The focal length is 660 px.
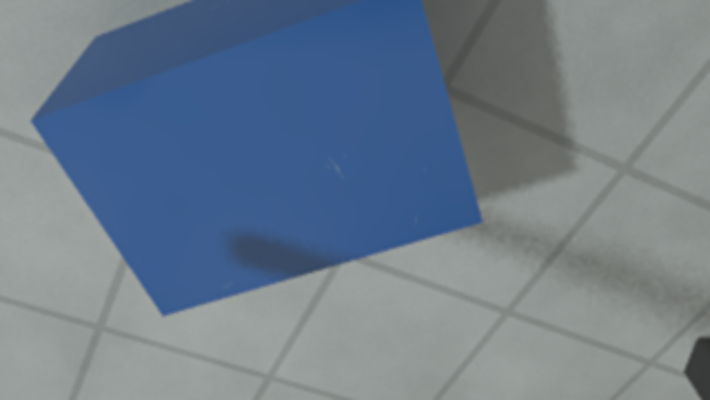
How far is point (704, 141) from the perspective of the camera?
0.187 meters

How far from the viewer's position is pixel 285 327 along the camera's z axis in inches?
8.56

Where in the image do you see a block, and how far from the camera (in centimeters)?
(267, 127), 12.6 centimeters

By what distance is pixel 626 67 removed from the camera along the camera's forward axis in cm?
17.4

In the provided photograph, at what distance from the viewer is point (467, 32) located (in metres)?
0.166

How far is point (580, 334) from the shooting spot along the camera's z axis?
0.227m

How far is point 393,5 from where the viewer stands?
0.115 m
